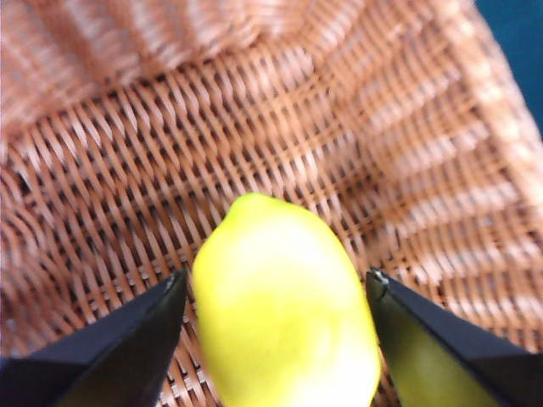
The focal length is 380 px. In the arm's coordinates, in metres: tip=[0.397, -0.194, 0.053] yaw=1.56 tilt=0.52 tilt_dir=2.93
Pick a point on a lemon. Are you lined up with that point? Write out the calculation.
Lemon: at (284, 309)
Where the gripper would land: (277, 281)
Error right in the picture ~ -0.001 m
Error up in the picture ~ -0.006 m
Picture right, in the arm's axes = (cos(yaw), sin(yaw)) = (cos(1.56), sin(1.56)) = (0.011, 1.000)
Picture up, in the arm's axes = (-sin(yaw), cos(yaw)) = (-1.000, 0.011)
Move = error right * picture right + error up * picture up = -0.001 * (0.011, 1.000) + (-0.006) * (-1.000, 0.011) = (0.006, -0.001) m
Target = tip + move = (0.397, -0.194) + (0.006, -0.001) = (0.403, -0.195) m
Distance to move = sqrt(0.006**2 + (-0.001)**2) = 0.006 m
Lined up (within 0.02 m)? 0.006 < 0.02, so yes
